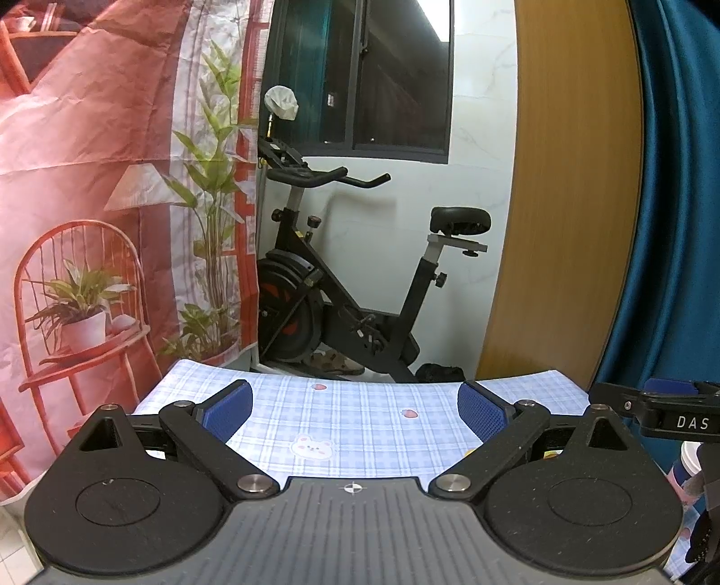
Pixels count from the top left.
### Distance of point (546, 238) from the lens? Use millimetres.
638 millimetres.

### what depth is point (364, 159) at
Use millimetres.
1353 millimetres.

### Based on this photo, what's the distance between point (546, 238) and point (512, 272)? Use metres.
0.110 metres.

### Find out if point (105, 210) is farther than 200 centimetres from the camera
No.

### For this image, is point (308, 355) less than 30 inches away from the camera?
No.

